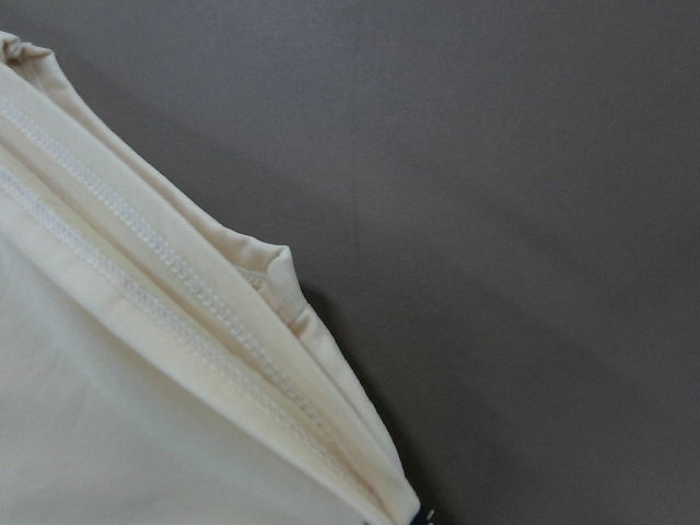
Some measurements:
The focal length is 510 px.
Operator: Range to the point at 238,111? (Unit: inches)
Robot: It's roughly 8.0 in from the lens.
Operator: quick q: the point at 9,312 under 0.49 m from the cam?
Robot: Yes
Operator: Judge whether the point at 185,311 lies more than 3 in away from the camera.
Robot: Yes
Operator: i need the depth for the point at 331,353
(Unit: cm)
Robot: I'd say 17.2 cm.
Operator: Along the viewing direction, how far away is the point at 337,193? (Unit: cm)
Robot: Depth: 19.4 cm.
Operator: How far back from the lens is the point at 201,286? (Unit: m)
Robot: The point at 201,286 sits about 0.175 m away.
